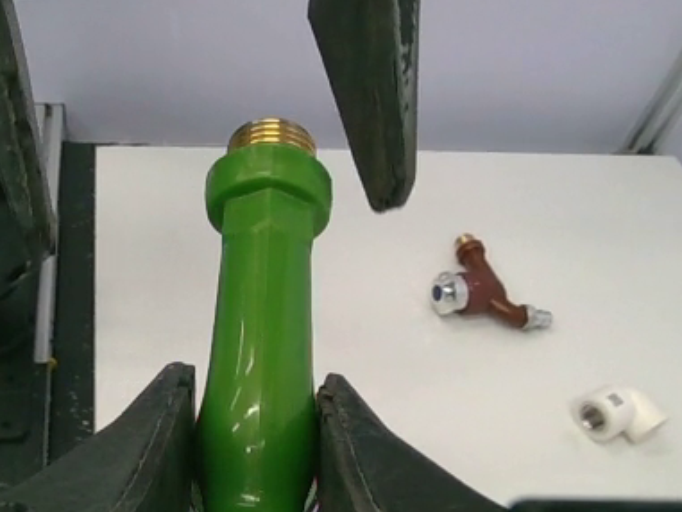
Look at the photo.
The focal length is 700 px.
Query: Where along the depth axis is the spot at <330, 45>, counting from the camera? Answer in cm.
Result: The camera is 17.7 cm from the spot at <330, 45>.
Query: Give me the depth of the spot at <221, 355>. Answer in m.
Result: Depth: 0.125 m.
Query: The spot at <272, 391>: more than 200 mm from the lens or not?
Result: Nope
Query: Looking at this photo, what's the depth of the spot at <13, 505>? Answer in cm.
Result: It's about 7.1 cm away.
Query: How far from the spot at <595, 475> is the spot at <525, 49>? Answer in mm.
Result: Roughly 485 mm in a straight line.
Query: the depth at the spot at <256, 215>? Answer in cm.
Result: 13.8 cm or so.
